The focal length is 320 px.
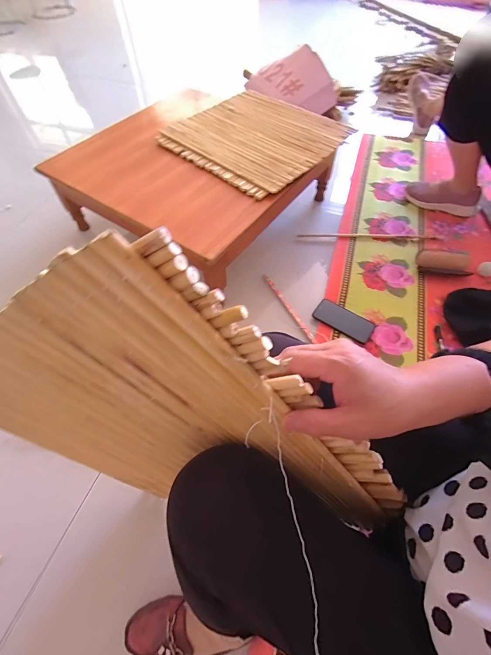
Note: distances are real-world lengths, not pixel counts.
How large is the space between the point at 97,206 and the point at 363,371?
912 mm

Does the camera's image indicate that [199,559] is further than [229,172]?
No

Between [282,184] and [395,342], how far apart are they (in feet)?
1.711

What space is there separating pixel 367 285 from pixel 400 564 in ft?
2.520

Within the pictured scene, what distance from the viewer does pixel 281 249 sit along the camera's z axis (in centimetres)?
108.0

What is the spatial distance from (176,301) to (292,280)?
3.154 ft

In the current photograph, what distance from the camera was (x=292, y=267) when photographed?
3.622ft

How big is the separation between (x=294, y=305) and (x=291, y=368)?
2.940 ft

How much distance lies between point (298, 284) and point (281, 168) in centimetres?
38.0

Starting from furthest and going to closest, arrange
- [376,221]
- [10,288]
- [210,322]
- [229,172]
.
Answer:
1. [376,221]
2. [10,288]
3. [229,172]
4. [210,322]

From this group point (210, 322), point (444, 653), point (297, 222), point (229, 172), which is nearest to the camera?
point (210, 322)

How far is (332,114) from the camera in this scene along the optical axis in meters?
1.476

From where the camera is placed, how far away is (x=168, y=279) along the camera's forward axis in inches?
7.39

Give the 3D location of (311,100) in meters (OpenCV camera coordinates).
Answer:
(0.286, -0.979, 1.376)

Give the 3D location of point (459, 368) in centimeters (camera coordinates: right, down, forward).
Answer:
(18.3, 3.5, 27.4)

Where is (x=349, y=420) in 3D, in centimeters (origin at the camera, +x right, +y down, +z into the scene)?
(7.7, 6.9, 23.8)

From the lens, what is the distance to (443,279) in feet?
3.125

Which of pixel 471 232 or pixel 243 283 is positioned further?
pixel 471 232

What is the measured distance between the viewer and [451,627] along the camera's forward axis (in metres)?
0.248

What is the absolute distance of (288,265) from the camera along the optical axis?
110.2 cm

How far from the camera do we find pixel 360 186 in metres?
1.224

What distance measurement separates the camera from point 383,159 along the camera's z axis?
4.278 feet

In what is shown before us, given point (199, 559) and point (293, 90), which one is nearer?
point (199, 559)
